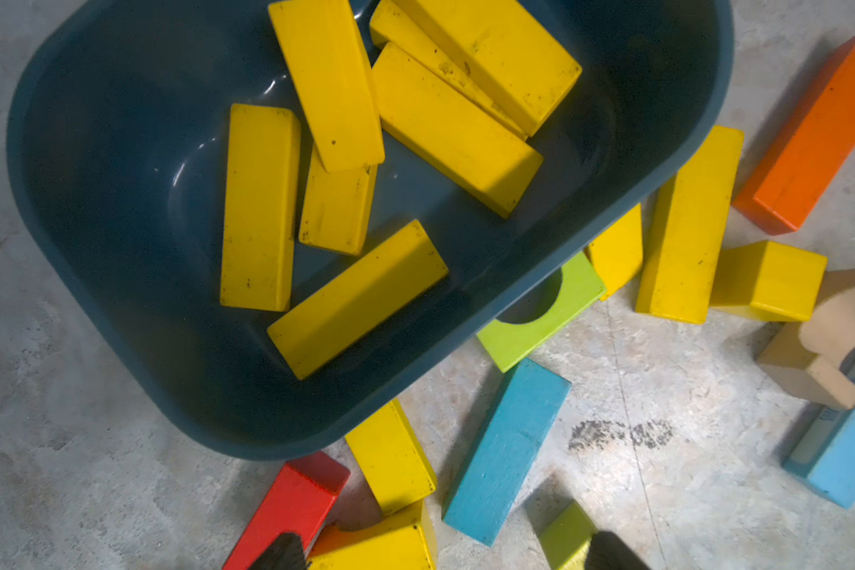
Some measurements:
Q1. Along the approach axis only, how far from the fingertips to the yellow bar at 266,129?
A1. 5.3 inches

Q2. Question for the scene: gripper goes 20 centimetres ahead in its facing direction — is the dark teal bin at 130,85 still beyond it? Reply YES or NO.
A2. NO

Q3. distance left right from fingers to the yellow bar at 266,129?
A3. 3.3 inches to the left

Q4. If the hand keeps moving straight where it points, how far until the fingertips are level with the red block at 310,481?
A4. 2.5 inches

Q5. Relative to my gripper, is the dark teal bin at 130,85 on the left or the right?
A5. left

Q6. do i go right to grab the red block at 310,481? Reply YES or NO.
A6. NO

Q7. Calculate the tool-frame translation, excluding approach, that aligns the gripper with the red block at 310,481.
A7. 2.5 inches to the left and 1.9 inches down

